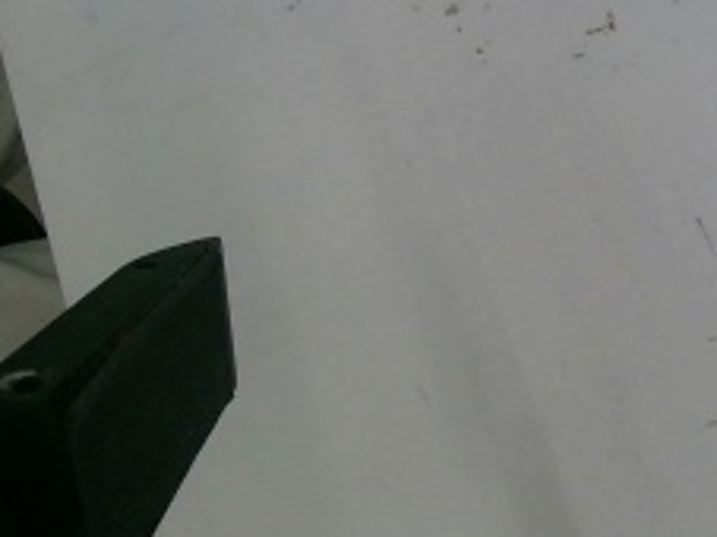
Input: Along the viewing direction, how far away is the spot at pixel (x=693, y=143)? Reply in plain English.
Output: The camera is 257 mm from the spot at pixel (x=693, y=143).
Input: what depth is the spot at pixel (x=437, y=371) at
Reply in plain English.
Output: Roughly 254 mm.
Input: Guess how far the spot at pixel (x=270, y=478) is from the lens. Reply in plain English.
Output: Around 255 mm.
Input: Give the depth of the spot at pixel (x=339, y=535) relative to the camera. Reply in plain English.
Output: Its depth is about 247 mm.
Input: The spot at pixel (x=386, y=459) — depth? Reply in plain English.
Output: Its depth is about 250 mm.
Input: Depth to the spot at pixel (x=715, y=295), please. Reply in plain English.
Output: Roughly 243 mm from the viewpoint.
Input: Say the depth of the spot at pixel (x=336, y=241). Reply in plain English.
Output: Roughly 270 mm.
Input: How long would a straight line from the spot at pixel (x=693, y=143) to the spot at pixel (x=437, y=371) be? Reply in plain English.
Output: Around 136 mm, point to point.
